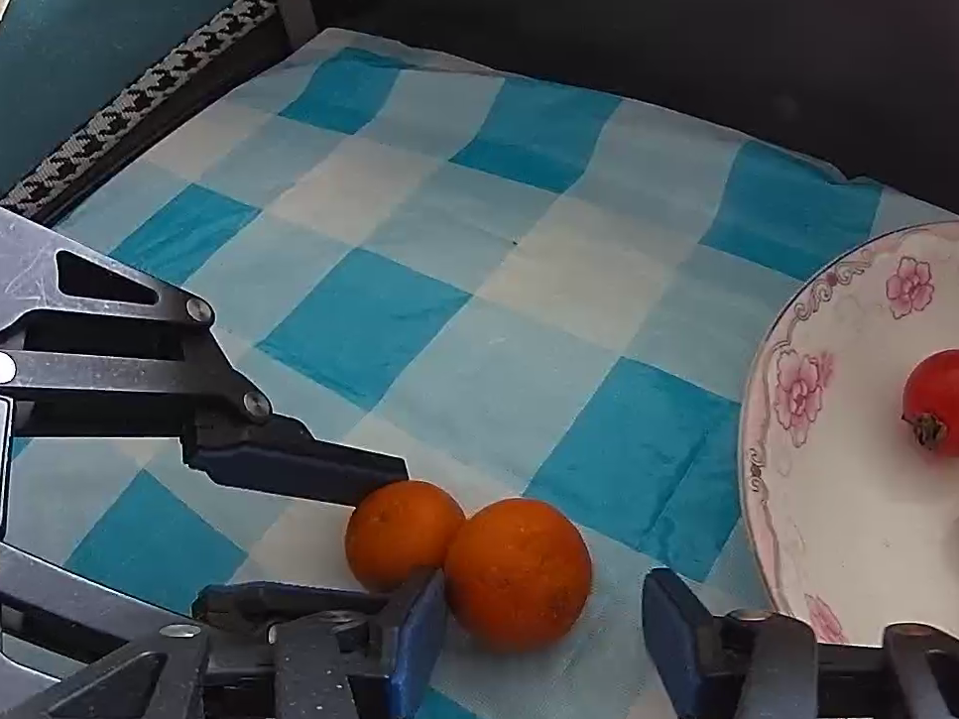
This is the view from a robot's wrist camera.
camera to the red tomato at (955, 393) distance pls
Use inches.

6.5 inches

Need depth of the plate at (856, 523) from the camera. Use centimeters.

17.0 centimeters

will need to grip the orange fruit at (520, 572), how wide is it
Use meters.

0.033 meters

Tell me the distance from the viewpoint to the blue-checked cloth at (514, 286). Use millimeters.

243 millimeters

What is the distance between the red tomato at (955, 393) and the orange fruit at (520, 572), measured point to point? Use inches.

4.6 inches

